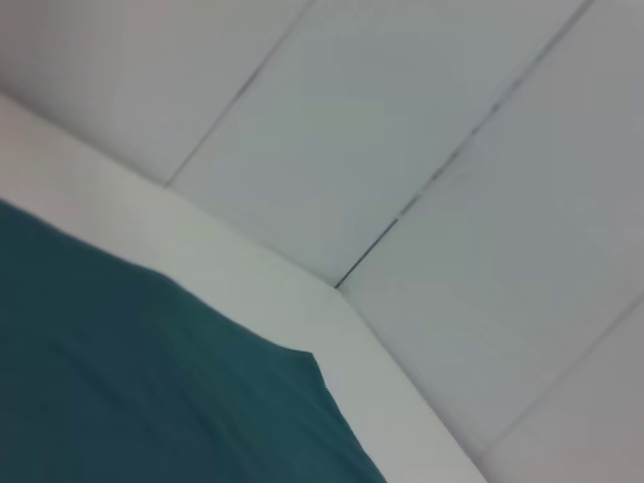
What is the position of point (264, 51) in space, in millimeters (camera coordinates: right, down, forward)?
(-72, -237, 996)

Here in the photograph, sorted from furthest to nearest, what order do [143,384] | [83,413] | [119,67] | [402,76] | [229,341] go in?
[402,76], [119,67], [229,341], [143,384], [83,413]

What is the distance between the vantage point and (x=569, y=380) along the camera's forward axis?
99.4cm

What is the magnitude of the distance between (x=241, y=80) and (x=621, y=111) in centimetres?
49.8

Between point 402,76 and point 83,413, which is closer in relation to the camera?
point 83,413

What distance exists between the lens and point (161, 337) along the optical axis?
64.0cm

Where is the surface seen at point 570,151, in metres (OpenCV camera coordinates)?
(0.337, -0.122, 1.102)

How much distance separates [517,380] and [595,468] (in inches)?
5.80

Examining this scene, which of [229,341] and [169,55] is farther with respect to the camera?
[169,55]

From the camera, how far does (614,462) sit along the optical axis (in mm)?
925

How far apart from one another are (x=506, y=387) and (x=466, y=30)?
48.8 centimetres

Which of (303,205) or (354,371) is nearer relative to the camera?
(354,371)

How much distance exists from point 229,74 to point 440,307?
450 millimetres

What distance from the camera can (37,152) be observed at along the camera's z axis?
0.798 metres

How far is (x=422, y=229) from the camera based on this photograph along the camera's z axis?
1230 millimetres

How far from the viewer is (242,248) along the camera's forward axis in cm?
106.8

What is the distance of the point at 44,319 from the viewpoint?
0.532 meters

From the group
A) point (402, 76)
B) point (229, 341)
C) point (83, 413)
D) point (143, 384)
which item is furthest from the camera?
point (402, 76)

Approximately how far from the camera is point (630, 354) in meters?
0.955

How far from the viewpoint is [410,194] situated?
4.107 feet

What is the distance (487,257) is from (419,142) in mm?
202

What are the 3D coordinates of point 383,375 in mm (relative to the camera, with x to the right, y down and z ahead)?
(82, 179, 1057)

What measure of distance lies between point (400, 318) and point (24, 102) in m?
0.613
